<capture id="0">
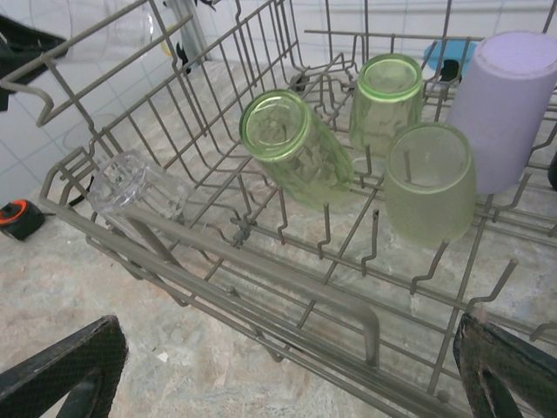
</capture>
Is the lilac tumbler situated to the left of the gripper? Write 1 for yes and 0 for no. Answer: 0
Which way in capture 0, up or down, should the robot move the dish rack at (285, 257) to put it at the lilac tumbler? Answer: up
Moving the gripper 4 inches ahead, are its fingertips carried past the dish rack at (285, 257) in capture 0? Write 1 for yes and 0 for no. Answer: 0
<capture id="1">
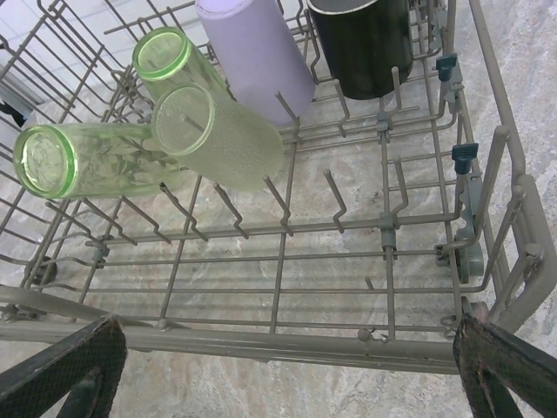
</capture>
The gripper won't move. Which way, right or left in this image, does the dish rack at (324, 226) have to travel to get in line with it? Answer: left
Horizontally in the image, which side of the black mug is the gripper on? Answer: left
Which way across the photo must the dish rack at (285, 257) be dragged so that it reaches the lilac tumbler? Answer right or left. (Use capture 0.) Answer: right
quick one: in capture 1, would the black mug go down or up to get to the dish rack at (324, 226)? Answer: down
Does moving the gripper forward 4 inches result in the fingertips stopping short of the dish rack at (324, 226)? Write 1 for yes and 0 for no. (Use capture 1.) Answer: 1
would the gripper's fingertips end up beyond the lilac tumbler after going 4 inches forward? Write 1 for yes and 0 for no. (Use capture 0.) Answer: 0
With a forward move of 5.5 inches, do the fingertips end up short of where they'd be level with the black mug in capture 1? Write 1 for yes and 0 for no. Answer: 1
